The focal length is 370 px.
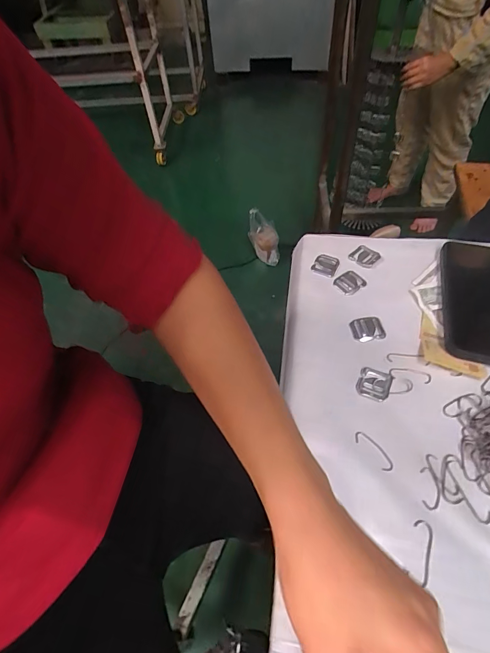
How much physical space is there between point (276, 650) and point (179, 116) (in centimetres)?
256.4

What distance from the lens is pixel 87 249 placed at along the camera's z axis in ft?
0.775

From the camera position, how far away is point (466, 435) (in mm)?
335

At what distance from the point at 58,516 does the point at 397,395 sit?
311 millimetres

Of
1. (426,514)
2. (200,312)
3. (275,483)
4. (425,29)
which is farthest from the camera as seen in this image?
(425,29)

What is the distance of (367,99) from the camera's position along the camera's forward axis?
1.405 m

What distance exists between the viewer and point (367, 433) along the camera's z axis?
339 millimetres

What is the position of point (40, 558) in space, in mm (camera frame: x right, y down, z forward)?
(-146, 166, 261)

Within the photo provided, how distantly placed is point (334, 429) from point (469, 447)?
0.118m

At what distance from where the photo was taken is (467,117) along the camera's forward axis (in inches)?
58.80

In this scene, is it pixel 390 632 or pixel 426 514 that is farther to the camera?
pixel 426 514

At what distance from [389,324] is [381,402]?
9.8 cm

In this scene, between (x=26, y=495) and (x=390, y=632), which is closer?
(x=390, y=632)

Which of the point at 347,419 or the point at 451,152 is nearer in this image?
the point at 347,419

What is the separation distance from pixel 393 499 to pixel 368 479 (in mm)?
24

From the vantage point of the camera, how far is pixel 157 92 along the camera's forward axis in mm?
2347

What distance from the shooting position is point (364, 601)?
16.4 cm

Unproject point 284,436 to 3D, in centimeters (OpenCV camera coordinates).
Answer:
(2.4, 6.8, 22.4)

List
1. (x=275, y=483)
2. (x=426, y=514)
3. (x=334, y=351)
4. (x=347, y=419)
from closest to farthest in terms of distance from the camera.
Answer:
(x=275, y=483) < (x=426, y=514) < (x=347, y=419) < (x=334, y=351)

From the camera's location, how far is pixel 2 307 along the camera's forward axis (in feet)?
0.544

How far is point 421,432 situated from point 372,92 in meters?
1.499

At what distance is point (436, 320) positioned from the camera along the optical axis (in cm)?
40.9

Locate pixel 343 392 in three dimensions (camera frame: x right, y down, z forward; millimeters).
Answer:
(99, 66, 366)
